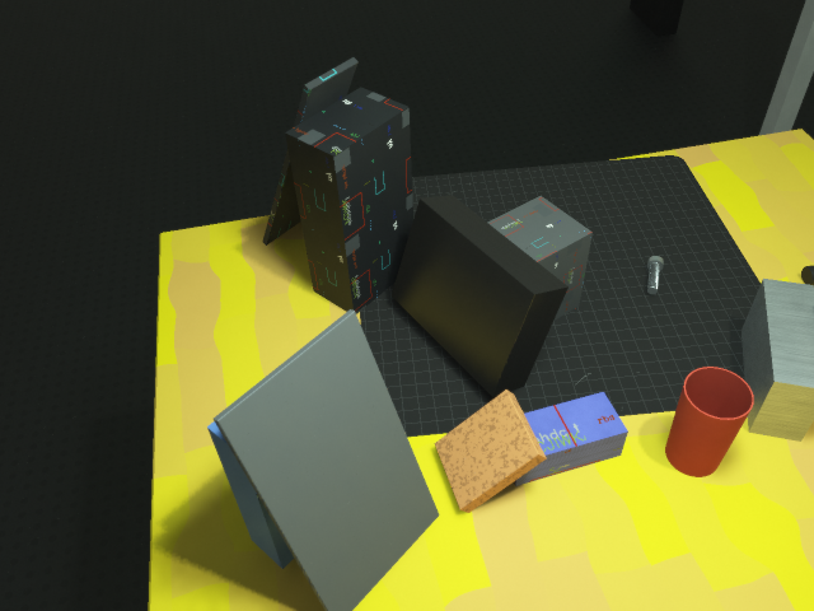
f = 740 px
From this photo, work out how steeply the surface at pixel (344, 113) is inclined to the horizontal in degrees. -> 0°
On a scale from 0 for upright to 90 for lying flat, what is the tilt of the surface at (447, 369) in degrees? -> 90°
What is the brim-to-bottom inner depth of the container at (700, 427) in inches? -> 2.9 inches
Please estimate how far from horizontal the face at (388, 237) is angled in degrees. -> 90°
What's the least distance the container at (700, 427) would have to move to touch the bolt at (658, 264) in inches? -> 6.2 inches
